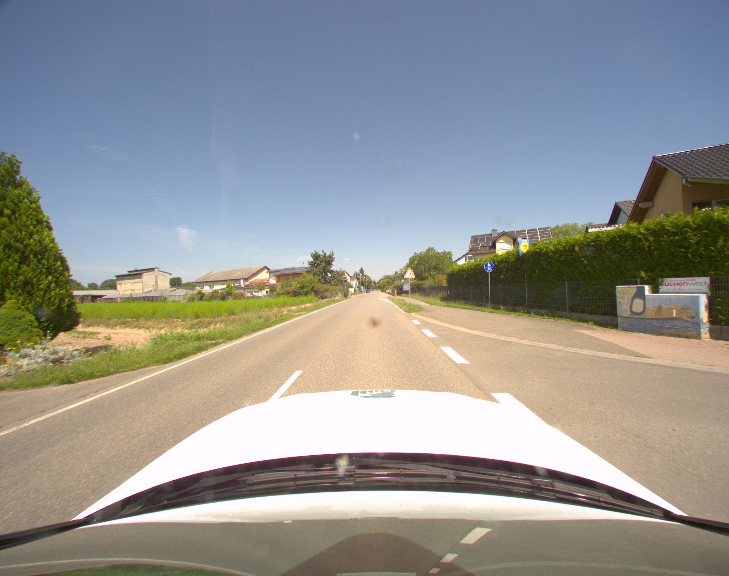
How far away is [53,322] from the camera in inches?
312

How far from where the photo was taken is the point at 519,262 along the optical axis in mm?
14046

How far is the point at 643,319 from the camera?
27.0 feet

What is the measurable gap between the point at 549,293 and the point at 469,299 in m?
10.1

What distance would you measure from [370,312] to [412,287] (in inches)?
1228

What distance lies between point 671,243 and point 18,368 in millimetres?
16351

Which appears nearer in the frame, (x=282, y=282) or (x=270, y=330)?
(x=270, y=330)

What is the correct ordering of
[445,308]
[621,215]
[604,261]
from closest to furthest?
[604,261]
[445,308]
[621,215]

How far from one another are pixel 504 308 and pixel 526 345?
8.51 metres

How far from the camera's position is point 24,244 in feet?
24.9

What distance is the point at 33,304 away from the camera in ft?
24.2

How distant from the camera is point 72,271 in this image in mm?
8891

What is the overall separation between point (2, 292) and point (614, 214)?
4364 cm

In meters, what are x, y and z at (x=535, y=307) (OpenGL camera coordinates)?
(7.99, -1.02, -13.12)

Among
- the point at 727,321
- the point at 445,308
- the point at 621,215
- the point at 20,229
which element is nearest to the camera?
the point at 727,321

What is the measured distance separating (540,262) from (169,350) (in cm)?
1439

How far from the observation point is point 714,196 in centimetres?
1379

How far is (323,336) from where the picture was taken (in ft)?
29.2

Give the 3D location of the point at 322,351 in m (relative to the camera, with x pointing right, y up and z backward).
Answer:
(-1.17, -1.59, -6.78)

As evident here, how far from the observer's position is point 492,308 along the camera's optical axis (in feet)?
52.4

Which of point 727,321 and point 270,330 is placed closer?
point 727,321

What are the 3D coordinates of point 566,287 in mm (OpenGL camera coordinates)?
(8062, -20, -11156)
